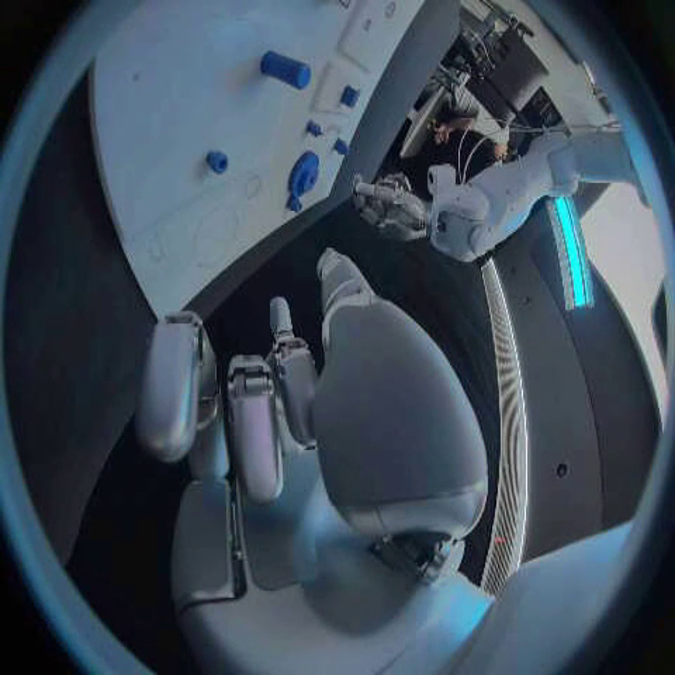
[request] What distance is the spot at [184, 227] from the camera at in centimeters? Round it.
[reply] 13 cm
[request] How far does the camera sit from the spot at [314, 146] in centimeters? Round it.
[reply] 23 cm
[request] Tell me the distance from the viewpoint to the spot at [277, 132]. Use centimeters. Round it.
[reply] 15 cm
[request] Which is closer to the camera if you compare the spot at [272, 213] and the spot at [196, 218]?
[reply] the spot at [196, 218]
